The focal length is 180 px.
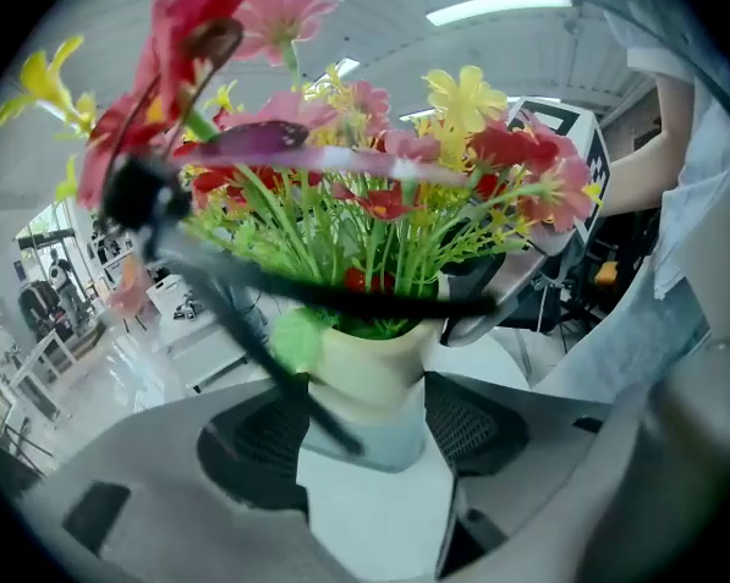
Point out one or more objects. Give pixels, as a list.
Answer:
- cream pot (372,367)

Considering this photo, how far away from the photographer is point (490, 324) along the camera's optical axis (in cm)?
10.5

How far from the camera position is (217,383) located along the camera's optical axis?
101.7 centimetres

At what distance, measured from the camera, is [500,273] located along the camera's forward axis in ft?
0.330

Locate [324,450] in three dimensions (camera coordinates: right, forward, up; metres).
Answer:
(-0.054, 0.201, -0.211)

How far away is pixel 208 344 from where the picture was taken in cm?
93.3

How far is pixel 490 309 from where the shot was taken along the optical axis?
101 millimetres

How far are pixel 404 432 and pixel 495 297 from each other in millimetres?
221

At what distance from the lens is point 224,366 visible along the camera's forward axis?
102.6 cm

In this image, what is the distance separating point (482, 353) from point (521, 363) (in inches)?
36.93

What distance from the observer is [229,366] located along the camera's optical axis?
1.079 m

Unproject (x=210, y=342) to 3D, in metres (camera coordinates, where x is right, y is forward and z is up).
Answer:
(-0.957, 0.945, -0.327)

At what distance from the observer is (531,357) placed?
2.772 feet
